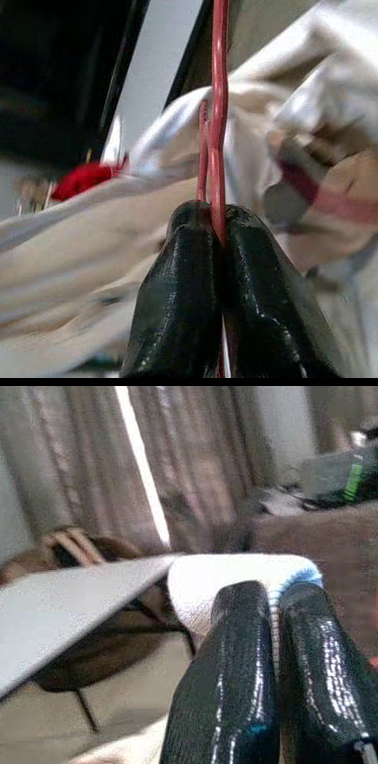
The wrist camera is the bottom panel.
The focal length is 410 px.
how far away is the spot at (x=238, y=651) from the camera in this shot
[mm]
I'd say 67 mm.
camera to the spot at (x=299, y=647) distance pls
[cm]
6.8 cm from the camera.
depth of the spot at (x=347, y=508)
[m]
About 0.525 m.
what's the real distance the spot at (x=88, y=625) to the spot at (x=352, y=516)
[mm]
Looks like 586 mm.
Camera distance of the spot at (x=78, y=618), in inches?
Approximately 37.3 in.
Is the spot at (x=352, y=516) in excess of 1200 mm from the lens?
no
